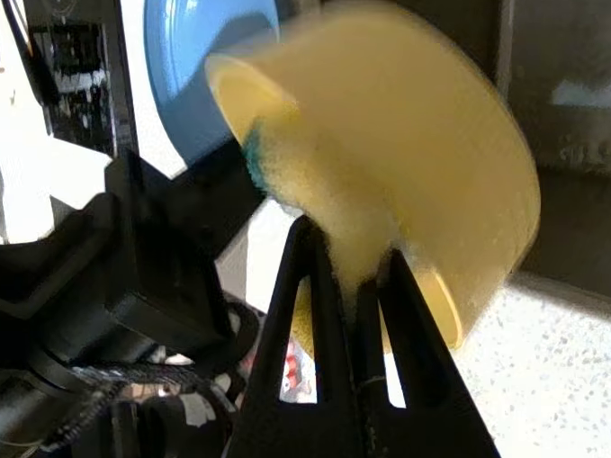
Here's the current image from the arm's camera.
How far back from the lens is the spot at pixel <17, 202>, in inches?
44.2 inches
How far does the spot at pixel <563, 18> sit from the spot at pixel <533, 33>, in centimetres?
2.7 centimetres
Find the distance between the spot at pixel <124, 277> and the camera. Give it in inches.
7.9 inches
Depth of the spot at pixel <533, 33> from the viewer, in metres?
0.484 metres
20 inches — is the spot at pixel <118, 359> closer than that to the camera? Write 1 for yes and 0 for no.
1
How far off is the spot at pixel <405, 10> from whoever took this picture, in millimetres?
450 millimetres
